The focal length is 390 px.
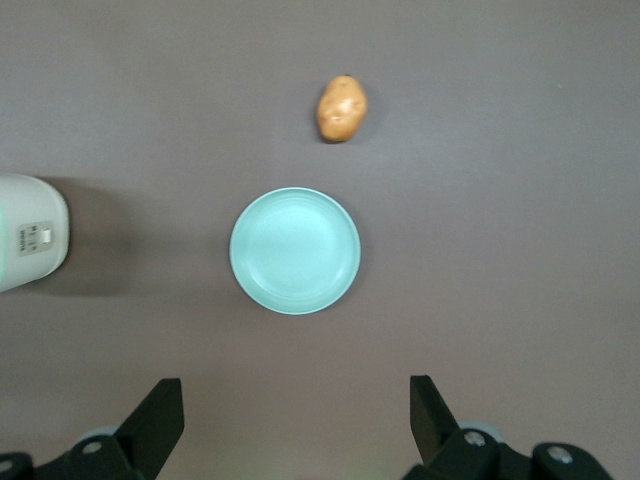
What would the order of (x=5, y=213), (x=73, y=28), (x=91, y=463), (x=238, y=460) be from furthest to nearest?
1. (x=238, y=460)
2. (x=73, y=28)
3. (x=5, y=213)
4. (x=91, y=463)

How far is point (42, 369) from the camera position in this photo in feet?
2.096

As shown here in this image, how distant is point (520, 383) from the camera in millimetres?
651

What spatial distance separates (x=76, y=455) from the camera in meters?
0.092

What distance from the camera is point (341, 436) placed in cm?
66.1

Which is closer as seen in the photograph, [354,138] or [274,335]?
[354,138]

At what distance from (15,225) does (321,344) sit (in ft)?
1.499

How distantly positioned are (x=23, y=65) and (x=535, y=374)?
950 millimetres

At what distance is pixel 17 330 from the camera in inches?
24.77

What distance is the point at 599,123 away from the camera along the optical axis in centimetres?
59.2

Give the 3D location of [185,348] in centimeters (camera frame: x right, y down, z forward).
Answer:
(-23.0, 17.9, 63.6)

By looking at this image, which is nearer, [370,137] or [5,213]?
[5,213]

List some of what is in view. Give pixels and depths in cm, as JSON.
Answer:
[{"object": "cooker", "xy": [29, 245], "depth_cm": 50.7}]

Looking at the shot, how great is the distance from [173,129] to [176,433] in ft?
1.788

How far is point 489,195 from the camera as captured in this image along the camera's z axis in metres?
0.607

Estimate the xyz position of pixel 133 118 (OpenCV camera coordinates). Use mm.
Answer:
(-292, -187, 586)

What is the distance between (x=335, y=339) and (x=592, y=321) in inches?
16.94

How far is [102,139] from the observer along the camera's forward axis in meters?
0.589
